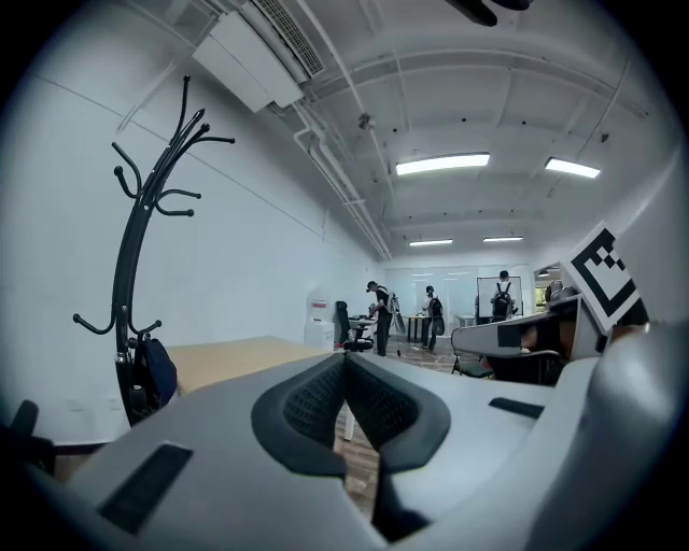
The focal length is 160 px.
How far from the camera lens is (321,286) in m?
2.80

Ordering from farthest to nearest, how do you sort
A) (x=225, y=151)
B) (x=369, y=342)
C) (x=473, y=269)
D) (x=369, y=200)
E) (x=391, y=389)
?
(x=473, y=269) > (x=369, y=200) > (x=369, y=342) > (x=225, y=151) > (x=391, y=389)

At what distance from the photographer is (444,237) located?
551.0cm

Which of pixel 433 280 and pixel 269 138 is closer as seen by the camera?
pixel 269 138

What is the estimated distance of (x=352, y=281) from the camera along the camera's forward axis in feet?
13.44

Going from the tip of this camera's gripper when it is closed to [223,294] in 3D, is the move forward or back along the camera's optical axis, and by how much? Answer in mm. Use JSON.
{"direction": "forward", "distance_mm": 1155}

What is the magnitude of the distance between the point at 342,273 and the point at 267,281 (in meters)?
2.03

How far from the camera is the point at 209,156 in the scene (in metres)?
1.03

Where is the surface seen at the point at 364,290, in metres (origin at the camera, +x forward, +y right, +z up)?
(4.961, 0.610, -0.467)

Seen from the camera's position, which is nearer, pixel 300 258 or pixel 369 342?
pixel 300 258

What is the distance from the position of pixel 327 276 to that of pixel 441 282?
431.5 centimetres

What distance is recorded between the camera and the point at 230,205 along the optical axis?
1315mm

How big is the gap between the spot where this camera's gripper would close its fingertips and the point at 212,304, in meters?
1.56

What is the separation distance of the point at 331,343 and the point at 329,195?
278.3 centimetres

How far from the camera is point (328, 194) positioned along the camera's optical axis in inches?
122.05

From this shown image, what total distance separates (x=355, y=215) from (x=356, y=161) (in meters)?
1.12

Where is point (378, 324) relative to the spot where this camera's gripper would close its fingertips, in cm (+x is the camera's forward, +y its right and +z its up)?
(330.7, 72.7, -102.5)

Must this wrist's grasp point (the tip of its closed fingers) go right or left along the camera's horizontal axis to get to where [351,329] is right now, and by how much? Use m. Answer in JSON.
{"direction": "right", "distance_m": 0.131}

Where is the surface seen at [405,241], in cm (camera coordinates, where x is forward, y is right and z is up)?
(602.0, 234.6, 128.8)

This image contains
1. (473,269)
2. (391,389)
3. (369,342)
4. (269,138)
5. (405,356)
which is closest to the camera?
(391,389)

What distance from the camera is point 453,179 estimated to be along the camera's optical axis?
3242 millimetres

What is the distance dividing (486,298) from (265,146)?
5043 millimetres

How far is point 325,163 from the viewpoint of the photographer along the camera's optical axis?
6.619ft

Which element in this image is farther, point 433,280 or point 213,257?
point 433,280

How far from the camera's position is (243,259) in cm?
147.6

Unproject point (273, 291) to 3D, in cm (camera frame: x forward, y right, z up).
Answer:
(183.8, -83.3, -19.3)

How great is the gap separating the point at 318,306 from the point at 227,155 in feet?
7.17
